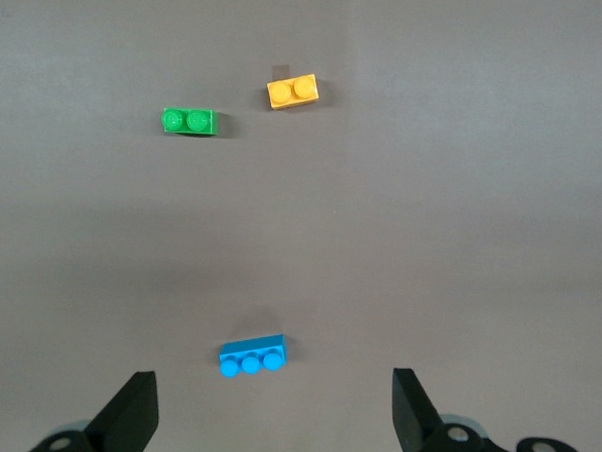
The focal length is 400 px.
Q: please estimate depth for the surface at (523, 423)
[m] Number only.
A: 0.652
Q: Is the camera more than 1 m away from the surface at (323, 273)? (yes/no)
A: no
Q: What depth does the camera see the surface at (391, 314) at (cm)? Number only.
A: 61.3
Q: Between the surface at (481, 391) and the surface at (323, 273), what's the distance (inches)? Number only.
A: 12.9
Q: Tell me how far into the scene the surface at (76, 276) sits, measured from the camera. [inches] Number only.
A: 23.8
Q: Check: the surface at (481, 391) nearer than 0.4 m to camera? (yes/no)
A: no
